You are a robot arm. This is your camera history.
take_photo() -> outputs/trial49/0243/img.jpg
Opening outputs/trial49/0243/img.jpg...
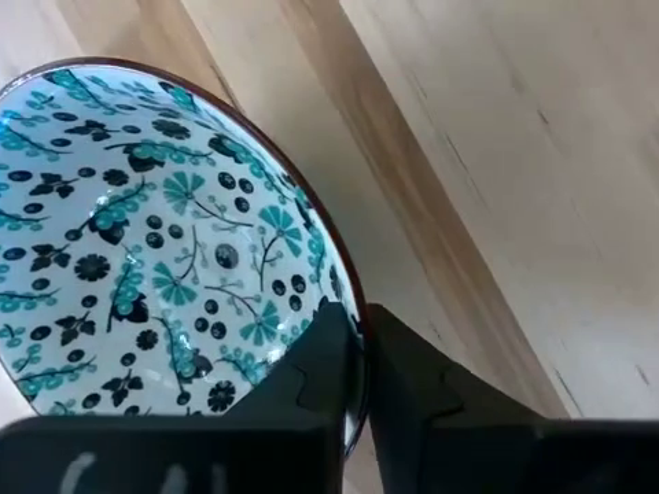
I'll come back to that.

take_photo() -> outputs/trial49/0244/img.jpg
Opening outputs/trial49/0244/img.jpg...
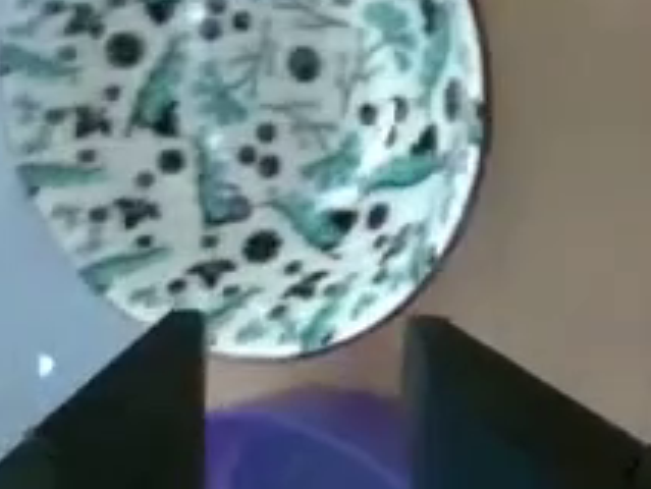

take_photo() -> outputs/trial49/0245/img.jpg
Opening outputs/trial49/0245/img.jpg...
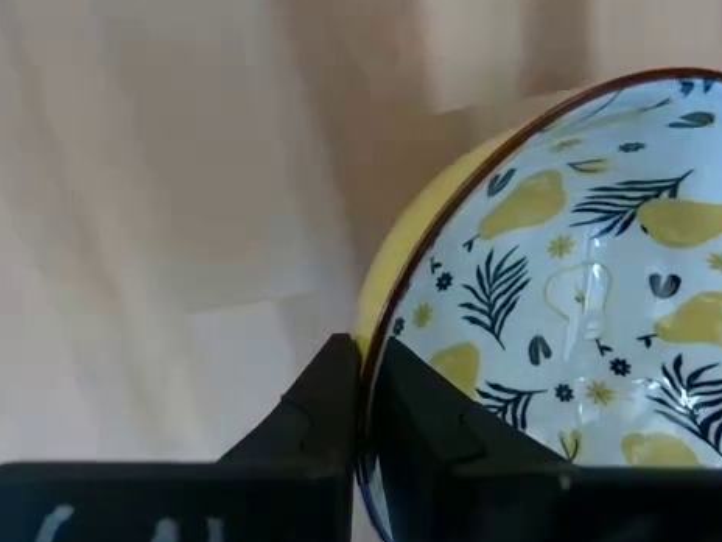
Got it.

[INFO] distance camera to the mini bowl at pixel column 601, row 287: 15.1 centimeters
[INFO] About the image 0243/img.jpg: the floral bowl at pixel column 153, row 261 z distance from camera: 15.2 centimeters
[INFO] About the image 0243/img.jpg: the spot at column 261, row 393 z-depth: 6.2 centimeters
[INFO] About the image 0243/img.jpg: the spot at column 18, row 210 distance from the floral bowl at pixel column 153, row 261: 4.2 centimeters
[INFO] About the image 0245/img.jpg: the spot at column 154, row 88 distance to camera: 14.1 centimeters
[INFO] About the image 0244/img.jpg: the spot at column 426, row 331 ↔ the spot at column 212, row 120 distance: 14.7 centimeters
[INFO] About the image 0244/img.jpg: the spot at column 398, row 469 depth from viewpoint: 22.1 centimeters
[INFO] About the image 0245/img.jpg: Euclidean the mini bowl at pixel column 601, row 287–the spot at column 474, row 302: 4.1 centimeters
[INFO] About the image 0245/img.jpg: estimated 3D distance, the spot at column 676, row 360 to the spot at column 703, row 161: 5.8 centimeters
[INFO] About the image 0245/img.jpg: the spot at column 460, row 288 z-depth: 13.4 centimeters
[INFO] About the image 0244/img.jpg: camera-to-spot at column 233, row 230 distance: 23.4 centimeters
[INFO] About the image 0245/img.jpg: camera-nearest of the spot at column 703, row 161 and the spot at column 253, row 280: the spot at column 703, row 161
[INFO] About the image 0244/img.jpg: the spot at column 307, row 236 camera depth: 22.7 centimeters
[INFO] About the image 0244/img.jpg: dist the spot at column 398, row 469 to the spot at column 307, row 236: 5.5 centimeters
